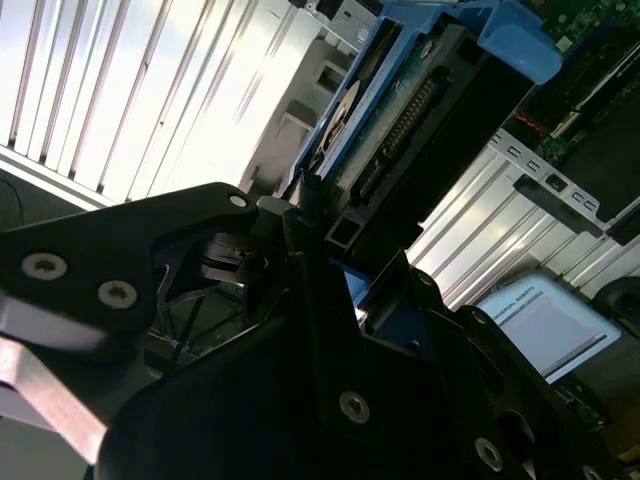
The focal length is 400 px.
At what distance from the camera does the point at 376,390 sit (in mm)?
71

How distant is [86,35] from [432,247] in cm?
51.3

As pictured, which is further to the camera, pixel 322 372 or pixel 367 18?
pixel 367 18

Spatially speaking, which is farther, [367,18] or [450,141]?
[367,18]

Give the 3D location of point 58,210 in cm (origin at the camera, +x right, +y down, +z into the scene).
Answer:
(-99.8, -10.6, 151.1)

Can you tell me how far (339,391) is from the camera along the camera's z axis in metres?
0.07

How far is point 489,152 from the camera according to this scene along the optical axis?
50.0cm

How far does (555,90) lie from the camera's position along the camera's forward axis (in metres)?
0.42

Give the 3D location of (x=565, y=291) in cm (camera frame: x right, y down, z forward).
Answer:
(36.1, 7.8, 57.4)

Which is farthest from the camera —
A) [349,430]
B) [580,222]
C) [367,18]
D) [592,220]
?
[580,222]

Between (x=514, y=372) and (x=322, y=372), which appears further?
(x=514, y=372)

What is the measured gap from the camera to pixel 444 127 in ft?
0.35

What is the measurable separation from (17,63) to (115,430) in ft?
1.90

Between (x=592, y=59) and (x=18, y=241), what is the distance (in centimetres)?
49.1

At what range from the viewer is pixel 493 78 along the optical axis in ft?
0.33

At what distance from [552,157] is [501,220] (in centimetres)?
10.7

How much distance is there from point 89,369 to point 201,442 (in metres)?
0.02

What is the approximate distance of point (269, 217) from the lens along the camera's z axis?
4.71 inches

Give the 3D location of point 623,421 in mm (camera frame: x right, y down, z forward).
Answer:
(1482, 891, 1905)

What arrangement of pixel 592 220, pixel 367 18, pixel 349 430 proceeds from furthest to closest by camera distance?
pixel 592 220
pixel 367 18
pixel 349 430

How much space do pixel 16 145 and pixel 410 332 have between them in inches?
24.16

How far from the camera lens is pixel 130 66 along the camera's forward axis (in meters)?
0.46

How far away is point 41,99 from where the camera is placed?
488mm
